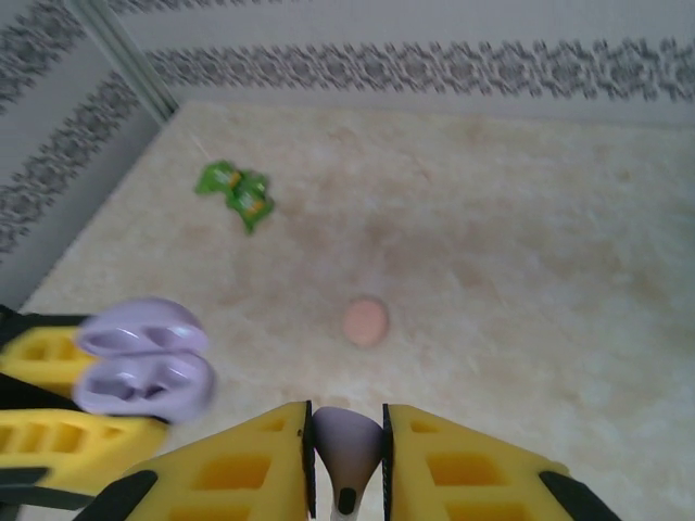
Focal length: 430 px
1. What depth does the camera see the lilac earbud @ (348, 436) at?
roughly 3.6 in
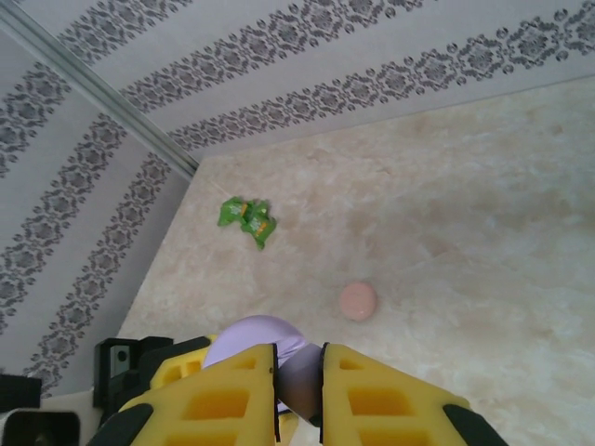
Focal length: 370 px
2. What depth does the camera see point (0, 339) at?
roughly 24.7 in
